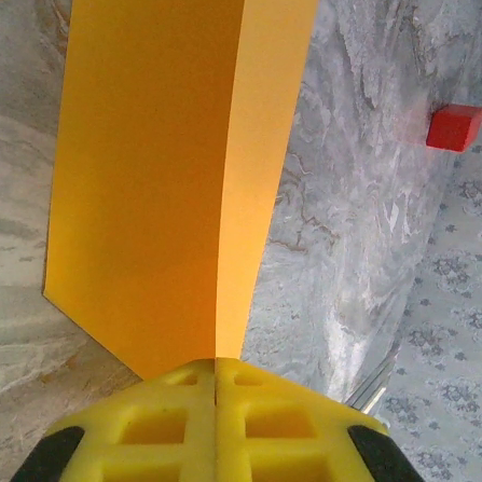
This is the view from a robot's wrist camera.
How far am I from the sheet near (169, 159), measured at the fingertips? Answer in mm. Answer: around 50 millimetres
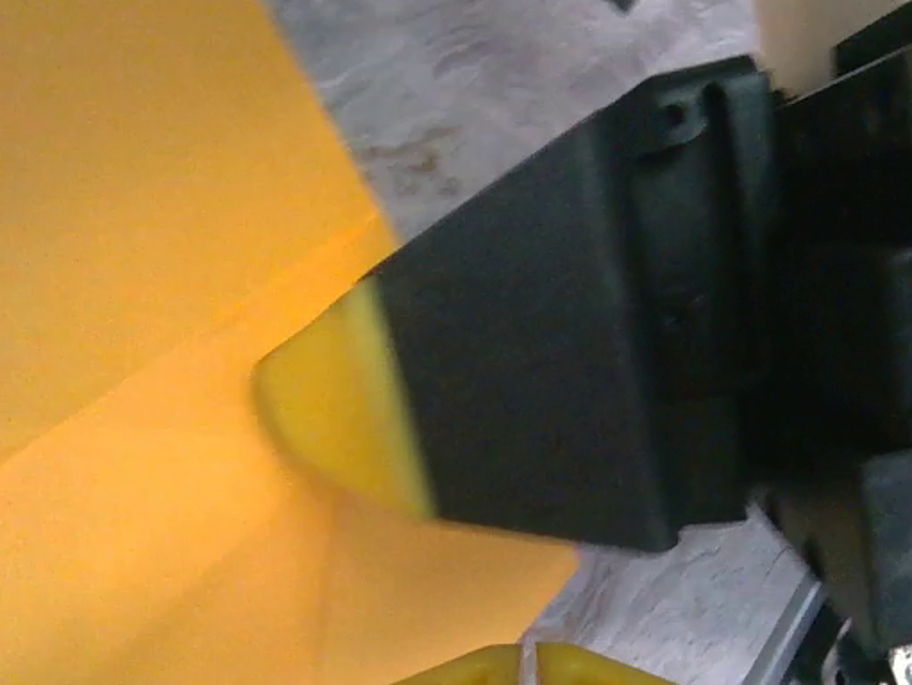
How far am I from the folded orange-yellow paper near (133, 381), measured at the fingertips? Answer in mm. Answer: around 76 millimetres
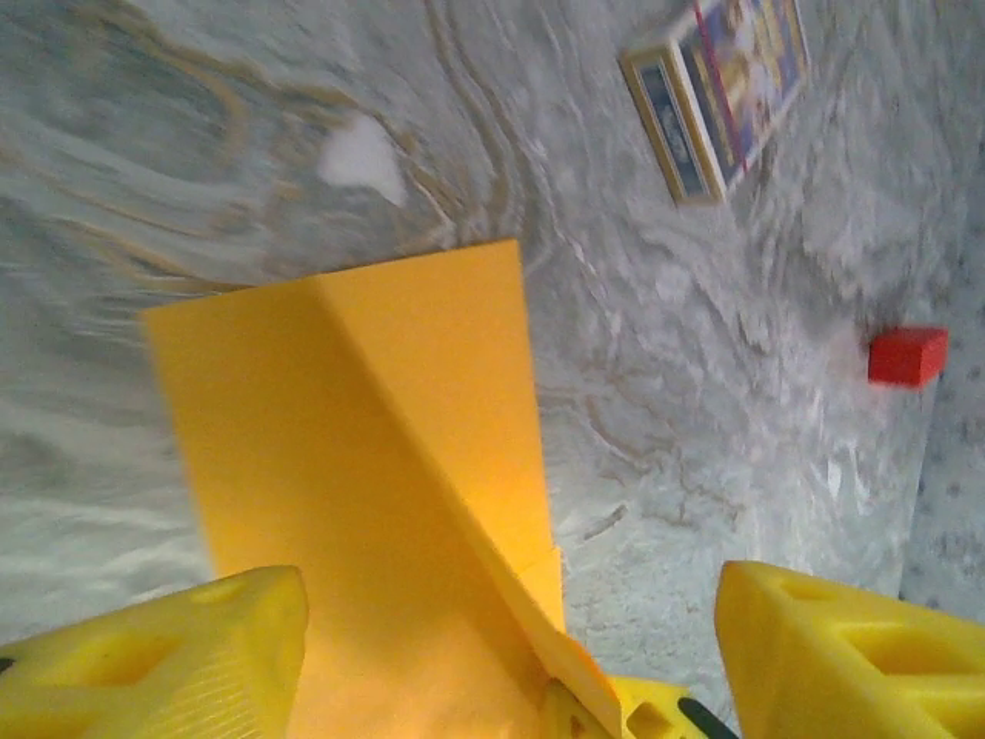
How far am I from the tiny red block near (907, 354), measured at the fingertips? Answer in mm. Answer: around 387 millimetres
